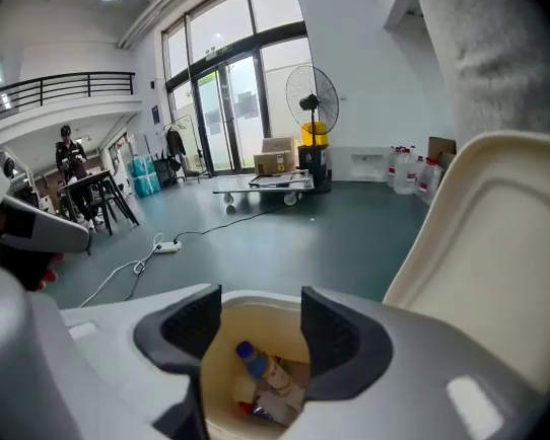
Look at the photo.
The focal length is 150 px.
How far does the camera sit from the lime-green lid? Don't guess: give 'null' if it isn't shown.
null
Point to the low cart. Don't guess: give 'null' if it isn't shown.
(265, 185)
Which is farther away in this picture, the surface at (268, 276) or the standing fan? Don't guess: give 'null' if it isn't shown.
The standing fan.
